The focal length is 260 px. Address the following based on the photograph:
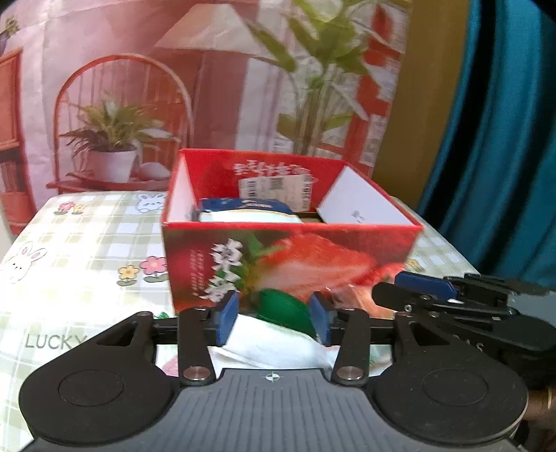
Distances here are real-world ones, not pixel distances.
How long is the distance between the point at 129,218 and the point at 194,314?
423mm

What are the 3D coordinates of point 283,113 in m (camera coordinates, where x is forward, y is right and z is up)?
(0.617, 0.036, 0.299)

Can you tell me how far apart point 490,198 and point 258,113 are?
2.062 feet

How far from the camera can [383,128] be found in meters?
0.654

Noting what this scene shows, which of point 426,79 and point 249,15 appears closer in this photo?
point 249,15

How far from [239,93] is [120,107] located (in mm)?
304

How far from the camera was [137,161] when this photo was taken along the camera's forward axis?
60.1 cm

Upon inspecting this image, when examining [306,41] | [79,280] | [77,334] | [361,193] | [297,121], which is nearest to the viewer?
[77,334]

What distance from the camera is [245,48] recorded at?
0.517 meters

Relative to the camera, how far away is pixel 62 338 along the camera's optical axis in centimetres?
21.5

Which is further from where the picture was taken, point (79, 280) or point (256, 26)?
point (256, 26)

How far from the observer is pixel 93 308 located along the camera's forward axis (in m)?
0.265

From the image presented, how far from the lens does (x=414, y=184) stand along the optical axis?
2.671ft

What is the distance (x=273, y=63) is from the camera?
0.539 meters

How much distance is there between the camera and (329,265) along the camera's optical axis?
0.967 ft

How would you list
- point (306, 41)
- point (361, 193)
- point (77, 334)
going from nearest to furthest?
1. point (77, 334)
2. point (361, 193)
3. point (306, 41)

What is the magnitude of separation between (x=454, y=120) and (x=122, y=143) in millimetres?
1030

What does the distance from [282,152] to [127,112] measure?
423mm

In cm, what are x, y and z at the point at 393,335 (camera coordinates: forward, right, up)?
(8.2, 4.5, -3.8)

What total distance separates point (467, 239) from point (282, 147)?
56.5 cm

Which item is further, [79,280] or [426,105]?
[426,105]

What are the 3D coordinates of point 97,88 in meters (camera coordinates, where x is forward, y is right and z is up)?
(0.471, -0.428, 0.357)

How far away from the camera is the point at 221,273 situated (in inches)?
10.54
